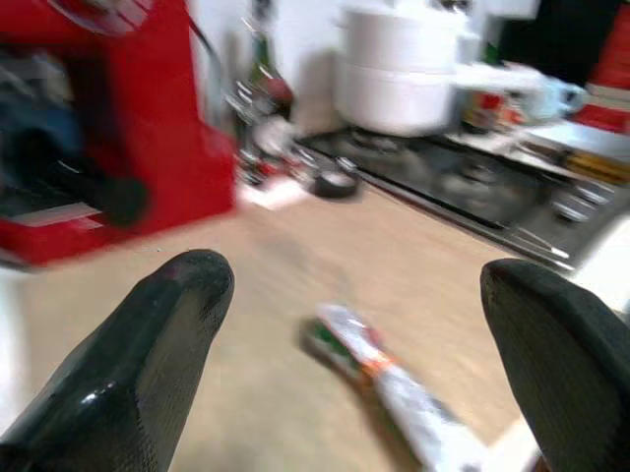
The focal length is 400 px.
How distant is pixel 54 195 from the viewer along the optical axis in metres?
0.400

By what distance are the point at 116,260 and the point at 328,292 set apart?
0.208 meters

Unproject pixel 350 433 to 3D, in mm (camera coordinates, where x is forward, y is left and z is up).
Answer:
(250, -21, -121)

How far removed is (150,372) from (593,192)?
64.4 cm

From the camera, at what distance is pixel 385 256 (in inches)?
16.61

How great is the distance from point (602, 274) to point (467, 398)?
0.843ft

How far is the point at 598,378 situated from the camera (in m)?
0.062

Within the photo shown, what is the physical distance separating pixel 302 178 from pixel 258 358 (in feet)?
1.052

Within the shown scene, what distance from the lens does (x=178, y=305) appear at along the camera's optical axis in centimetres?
7.1

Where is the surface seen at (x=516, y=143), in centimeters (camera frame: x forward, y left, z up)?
(80.7, -40.2, 19.3)

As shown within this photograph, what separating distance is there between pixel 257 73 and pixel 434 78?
273 mm

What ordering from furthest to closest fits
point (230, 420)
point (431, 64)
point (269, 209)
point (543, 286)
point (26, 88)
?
point (431, 64)
point (269, 209)
point (26, 88)
point (230, 420)
point (543, 286)

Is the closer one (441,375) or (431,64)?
(441,375)

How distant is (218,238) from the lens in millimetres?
431

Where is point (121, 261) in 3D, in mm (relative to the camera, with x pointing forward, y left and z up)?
(389, 189, -22)

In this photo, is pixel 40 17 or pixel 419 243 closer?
pixel 40 17

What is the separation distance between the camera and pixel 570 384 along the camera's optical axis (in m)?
0.068

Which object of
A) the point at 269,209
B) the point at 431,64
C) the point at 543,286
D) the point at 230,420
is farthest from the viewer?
the point at 431,64

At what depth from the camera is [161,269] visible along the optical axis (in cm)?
8.3

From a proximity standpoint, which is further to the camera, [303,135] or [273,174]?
[303,135]

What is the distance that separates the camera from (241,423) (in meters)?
0.251

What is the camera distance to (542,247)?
0.436 m

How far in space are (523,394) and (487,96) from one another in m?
0.861
